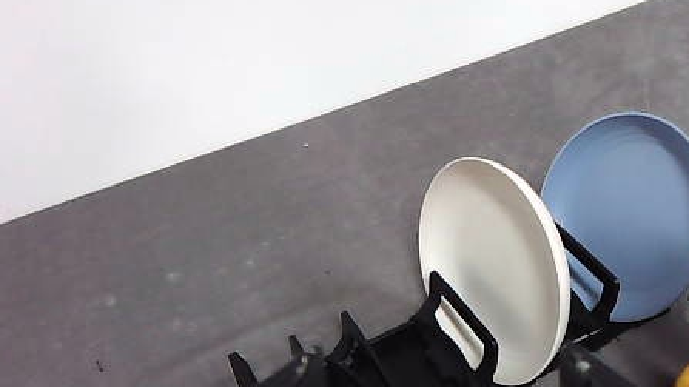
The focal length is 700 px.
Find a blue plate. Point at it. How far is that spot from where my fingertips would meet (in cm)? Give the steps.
Where the fingertips would meet: at (443, 369), depth ~ 13.3 cm
Blue plate: at (628, 187), depth ~ 67.4 cm
Ahead = object depth - fingertip depth = 67.4 - 13.3 = 54.1 cm
Right of the fingertips ~ 17.8 cm
Down from the fingertips ~ -6.6 cm
Total distance = sqrt(ahead**2 + right**2 + down**2) = sqrt(54.1**2 + 17.8**2 + (-6.6)**2) = 57.3 cm
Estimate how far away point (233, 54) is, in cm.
86.2
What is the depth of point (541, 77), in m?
1.019
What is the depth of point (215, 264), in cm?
77.0
